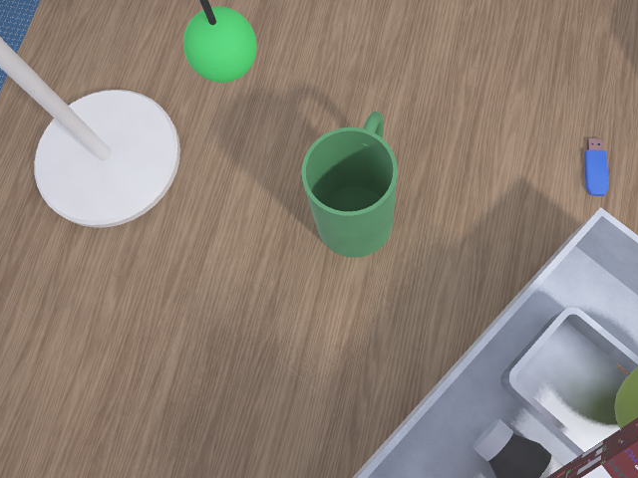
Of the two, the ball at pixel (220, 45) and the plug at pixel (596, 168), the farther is the plug.
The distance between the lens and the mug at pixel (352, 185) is 537 mm.
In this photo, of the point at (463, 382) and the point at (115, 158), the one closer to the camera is the point at (463, 382).
